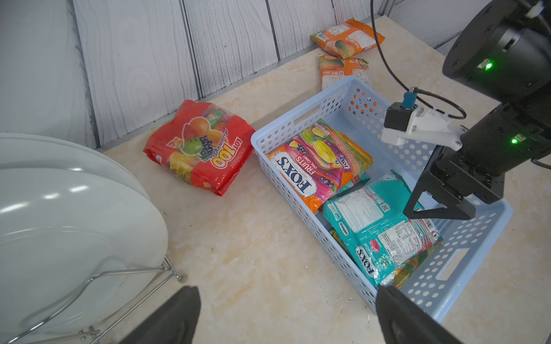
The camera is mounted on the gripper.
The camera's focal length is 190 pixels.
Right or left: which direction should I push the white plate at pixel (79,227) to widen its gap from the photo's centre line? Left
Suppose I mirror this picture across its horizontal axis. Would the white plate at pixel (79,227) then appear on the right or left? Left
